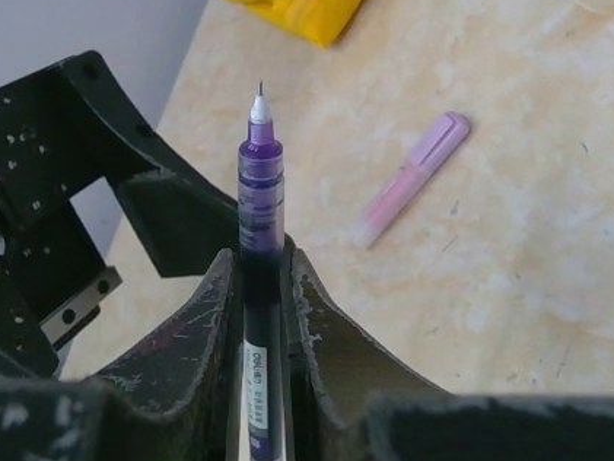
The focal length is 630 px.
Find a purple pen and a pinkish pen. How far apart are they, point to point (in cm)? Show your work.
Purple pen: at (258, 199), depth ≈ 13.1 cm
Pinkish pen: at (444, 137), depth ≈ 43.5 cm
Offset in the image plane ≈ 12.0 cm
Depth offset = 43.5 - 13.1 = 30.4 cm
Distance = √(offset in the image plane² + depth offset²) = √(12.0² + 30.4²) = 32.7 cm
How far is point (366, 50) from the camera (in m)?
0.555
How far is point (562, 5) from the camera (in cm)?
41.6
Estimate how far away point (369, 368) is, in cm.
8.1
